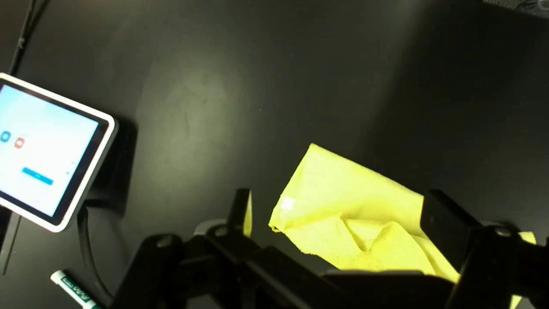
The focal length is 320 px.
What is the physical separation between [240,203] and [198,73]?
1.293ft

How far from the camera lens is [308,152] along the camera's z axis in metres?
0.44

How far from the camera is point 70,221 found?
0.49 m

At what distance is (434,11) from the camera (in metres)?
0.39

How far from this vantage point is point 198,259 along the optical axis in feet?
0.36

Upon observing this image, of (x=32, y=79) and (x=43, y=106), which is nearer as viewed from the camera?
(x=43, y=106)

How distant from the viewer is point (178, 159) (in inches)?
19.89

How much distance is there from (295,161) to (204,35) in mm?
237

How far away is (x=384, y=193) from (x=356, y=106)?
120 millimetres

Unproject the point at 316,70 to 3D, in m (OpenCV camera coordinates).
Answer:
(0.058, -0.116, 0.439)

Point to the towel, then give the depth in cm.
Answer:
[341,185], 42.5 cm

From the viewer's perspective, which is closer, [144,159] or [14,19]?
[144,159]

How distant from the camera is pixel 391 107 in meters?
0.41

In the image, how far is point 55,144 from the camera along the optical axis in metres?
0.51

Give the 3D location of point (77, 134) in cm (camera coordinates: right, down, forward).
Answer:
(-30.6, -3.2, 50.0)

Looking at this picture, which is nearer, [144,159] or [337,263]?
[337,263]

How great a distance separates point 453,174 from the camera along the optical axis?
39.5 centimetres

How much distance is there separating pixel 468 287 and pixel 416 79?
372mm
